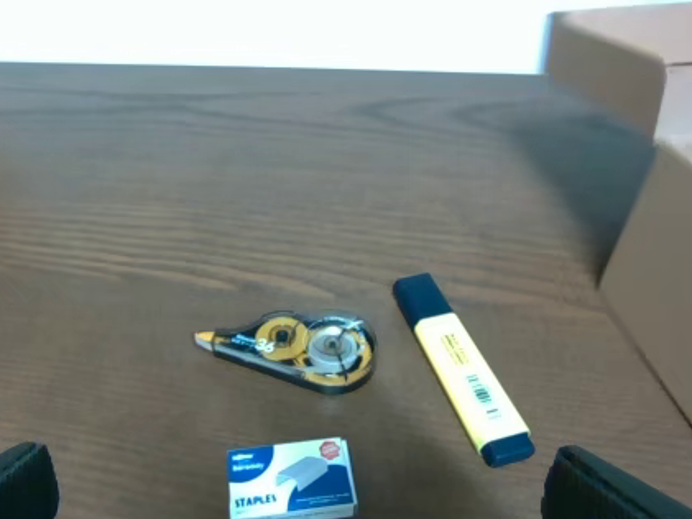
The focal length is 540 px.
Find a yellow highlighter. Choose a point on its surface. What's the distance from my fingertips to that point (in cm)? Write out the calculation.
Where the fingertips would meet: pixel (290, 475), depth: about 9.5 cm
Yellow highlighter: pixel (497, 431), depth: about 23.9 cm
Ahead = object depth - fingertip depth = 23.9 - 9.5 = 14.4 cm
Right of the fingertips: about 9.1 cm
Down from the fingertips: about 3.1 cm
Total distance = sqrt(ahead^2 + right^2 + down^2) = sqrt(14.4^2 + 9.1^2 + 3.1^2) = 17.3 cm
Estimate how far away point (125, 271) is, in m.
0.346
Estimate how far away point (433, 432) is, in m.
0.255
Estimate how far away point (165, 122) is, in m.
0.498
